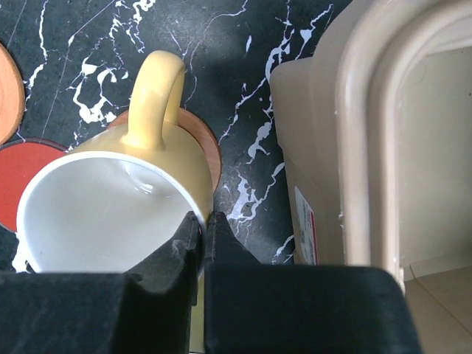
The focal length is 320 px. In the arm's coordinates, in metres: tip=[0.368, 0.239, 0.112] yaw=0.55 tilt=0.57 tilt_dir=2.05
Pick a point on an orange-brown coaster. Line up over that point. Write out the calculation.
Orange-brown coaster: pixel (190, 122)
Where the gripper would land: (204, 166)
Offset right in the picture ≈ -0.009 m
Offset up in the picture ≈ 0.033 m
Picture right, in the arm's axes = (cos(yaw), sin(yaw)) = (cos(0.55), sin(0.55)) = (0.853, 0.523)
Picture up, in the arm's axes = (-sin(yaw), cos(yaw)) = (-0.523, 0.853)
Move = offset right × picture right + offset up × picture up = -0.009 × (0.853, 0.523) + 0.033 × (-0.523, 0.853) = (-0.025, 0.023) m
Target = tip + move = (0.368, 0.239) + (-0.025, 0.023) = (0.343, 0.262) m
Distance to move = √((-0.025)² + 0.023²) = 0.034 m
Already lined up (within 0.02 m)? 0.034 ≥ 0.02, so no
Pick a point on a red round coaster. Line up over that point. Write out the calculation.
Red round coaster: pixel (14, 162)
Where the gripper would land: (204, 166)
Offset right in the picture ≈ -0.136 m
Offset up in the picture ≈ 0.005 m
Picture right, in the arm's axes = (cos(yaw), sin(yaw)) = (cos(0.55), sin(0.55)) = (0.853, 0.523)
Picture up, in the arm's axes = (-sin(yaw), cos(yaw)) = (-0.523, 0.853)
Move = offset right × picture right + offset up × picture up = -0.136 × (0.853, 0.523) + 0.005 × (-0.523, 0.853) = (-0.119, -0.067) m
Target = tip + move = (0.368, 0.239) + (-0.119, -0.067) = (0.249, 0.172) m
Distance to move = √((-0.119)² + (-0.067)²) = 0.137 m
Already lined up (within 0.02 m)? 0.137 ≥ 0.02, so no
